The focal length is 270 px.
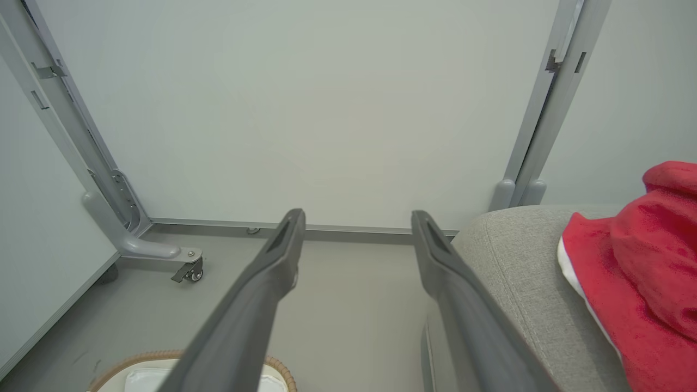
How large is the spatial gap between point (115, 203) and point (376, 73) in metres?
0.743

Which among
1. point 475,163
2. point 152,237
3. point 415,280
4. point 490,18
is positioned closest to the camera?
point 490,18

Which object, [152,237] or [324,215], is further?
[152,237]

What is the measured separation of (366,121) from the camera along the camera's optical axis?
1.797ft

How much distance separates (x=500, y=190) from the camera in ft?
1.955

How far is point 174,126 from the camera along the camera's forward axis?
590 mm

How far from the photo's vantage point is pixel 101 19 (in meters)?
0.472

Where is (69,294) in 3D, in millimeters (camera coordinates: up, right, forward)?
(-209, -587, 531)

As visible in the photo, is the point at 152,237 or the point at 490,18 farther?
the point at 152,237

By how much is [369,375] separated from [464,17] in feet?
2.121

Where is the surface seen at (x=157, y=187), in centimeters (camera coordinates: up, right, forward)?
(2.2, -50.4, 69.3)

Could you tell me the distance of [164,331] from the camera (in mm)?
563

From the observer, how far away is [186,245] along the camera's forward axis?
779 millimetres

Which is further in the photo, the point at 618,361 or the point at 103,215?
the point at 103,215

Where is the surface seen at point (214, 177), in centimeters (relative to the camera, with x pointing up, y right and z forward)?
(4.5, -33.3, 66.1)

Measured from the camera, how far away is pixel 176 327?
0.572 m

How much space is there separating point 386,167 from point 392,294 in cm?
29.4

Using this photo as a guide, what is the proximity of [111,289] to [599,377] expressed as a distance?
3.002 feet

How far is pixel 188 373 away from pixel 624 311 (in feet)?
0.820

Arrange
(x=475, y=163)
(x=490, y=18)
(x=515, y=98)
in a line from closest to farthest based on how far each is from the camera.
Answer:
(x=490, y=18) < (x=515, y=98) < (x=475, y=163)

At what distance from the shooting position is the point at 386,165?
23.59 inches

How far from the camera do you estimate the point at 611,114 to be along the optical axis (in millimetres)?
491

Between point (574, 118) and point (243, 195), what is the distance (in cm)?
74.3
